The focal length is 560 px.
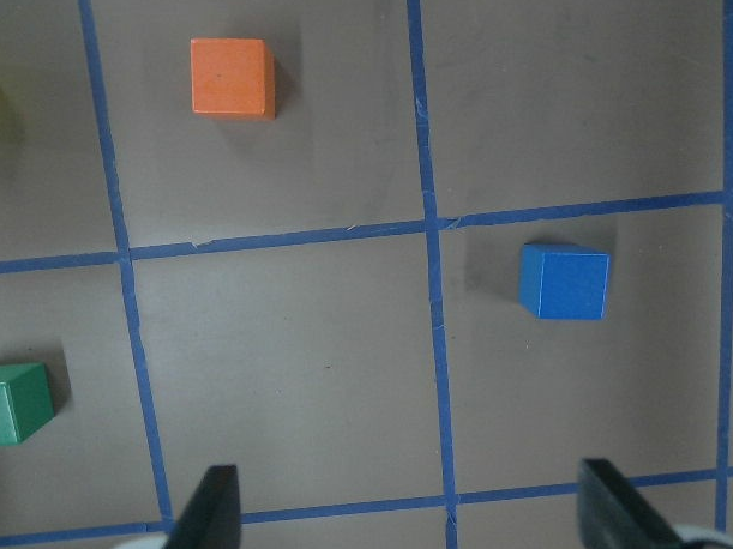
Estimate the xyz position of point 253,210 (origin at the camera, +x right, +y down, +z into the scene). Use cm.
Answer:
(-8.9, -5.0, 43.8)

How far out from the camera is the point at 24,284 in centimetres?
44.6

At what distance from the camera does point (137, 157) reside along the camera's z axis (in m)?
0.430

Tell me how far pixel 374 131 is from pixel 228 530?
34.3 cm

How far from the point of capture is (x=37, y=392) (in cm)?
44.5

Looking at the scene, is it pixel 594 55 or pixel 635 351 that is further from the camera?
pixel 635 351

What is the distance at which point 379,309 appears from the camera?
1.487 ft

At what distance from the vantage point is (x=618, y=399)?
1.541 ft

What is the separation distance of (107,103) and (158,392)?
23.3 cm

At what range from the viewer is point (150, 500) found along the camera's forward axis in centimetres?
48.0

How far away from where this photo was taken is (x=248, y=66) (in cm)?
37.1

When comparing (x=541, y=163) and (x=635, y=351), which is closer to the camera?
(x=541, y=163)

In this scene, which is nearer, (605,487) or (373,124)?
(605,487)

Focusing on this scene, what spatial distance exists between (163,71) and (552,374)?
39.0 cm

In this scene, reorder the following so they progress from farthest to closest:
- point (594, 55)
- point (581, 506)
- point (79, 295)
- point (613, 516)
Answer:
point (79, 295) → point (594, 55) → point (581, 506) → point (613, 516)

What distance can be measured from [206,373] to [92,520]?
17.2 centimetres

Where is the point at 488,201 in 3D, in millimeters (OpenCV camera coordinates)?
(96, -57, 439)

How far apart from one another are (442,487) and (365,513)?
0.071m

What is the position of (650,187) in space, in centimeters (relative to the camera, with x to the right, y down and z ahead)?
(22.3, -6.8, 43.9)

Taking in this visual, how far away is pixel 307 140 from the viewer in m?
0.429

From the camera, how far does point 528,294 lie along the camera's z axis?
1.410ft

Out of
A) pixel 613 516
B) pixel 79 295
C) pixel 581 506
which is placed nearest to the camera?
pixel 613 516

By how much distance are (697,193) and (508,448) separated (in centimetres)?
25.7
